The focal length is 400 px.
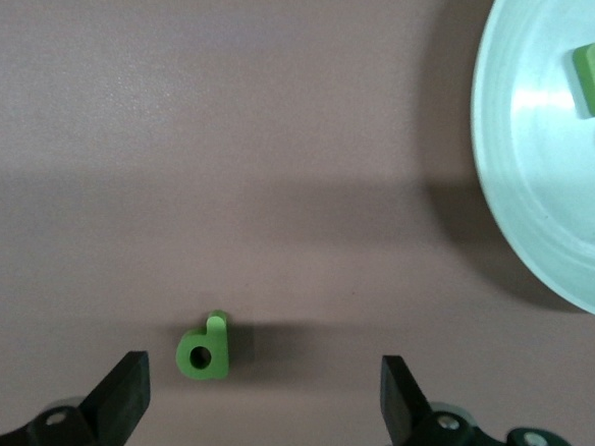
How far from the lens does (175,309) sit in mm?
189

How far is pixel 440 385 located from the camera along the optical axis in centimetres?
20.4

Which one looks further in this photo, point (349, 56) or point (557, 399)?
point (557, 399)

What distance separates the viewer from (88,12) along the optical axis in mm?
164

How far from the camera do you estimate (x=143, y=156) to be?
176 mm

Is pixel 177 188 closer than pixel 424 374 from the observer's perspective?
Yes

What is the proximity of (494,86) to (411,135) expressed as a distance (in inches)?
1.49

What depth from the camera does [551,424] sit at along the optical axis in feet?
0.692

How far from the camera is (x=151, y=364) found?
0.194 metres

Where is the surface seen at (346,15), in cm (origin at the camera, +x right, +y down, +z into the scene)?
(2.1, -8.9, 16.9)

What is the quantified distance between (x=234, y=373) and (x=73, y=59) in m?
0.162

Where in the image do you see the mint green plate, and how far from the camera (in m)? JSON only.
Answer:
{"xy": [532, 179], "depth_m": 0.178}

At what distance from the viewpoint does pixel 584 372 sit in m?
0.206

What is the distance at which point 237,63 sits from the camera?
0.559 ft

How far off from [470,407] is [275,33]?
208 millimetres

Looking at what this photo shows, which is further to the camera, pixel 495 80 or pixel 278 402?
pixel 278 402

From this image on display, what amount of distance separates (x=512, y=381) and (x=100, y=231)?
0.219 m

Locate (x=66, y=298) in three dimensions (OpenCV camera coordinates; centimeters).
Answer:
(-11.1, 3.6, 18.6)
